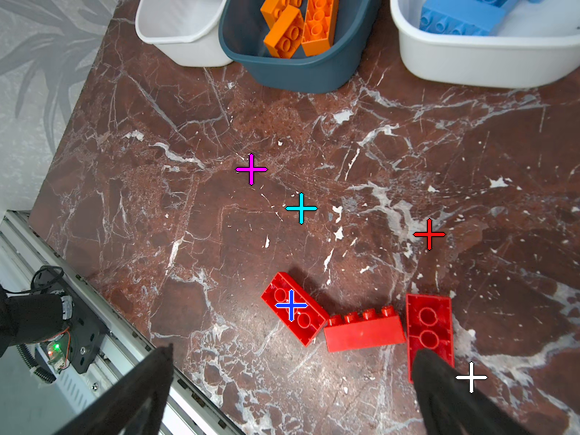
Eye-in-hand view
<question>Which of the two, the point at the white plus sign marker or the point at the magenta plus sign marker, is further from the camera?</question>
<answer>the point at the magenta plus sign marker</answer>
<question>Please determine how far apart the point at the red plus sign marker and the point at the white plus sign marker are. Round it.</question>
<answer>11 centimetres</answer>
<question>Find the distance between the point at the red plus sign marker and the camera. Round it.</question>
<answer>23 centimetres</answer>
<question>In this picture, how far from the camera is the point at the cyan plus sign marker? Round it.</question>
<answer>28 centimetres</answer>
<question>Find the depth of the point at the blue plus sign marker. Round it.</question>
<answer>24 centimetres</answer>
